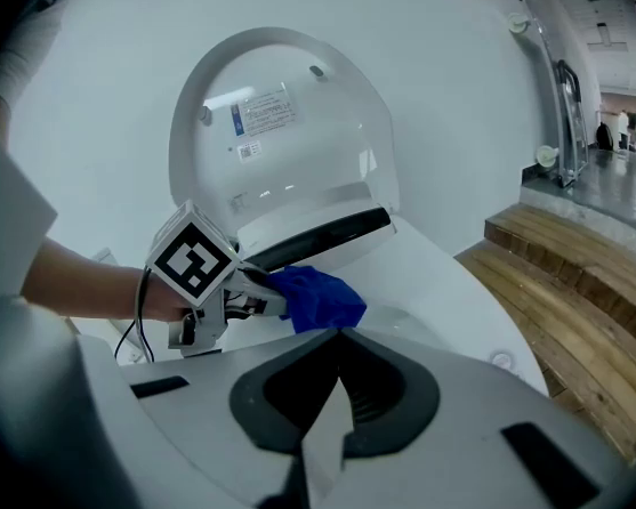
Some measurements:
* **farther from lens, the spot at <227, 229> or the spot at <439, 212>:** spot at <439, 212>
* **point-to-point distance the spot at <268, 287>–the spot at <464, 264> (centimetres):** 79.1
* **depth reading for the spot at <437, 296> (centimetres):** 19.4
